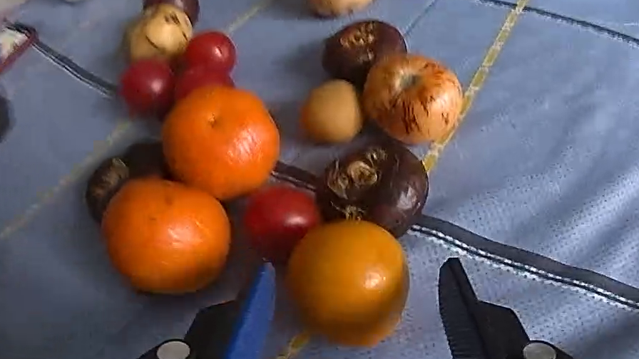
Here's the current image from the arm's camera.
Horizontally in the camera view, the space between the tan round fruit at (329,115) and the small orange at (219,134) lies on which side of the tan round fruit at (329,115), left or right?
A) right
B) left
B
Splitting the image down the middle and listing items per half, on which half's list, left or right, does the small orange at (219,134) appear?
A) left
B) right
A
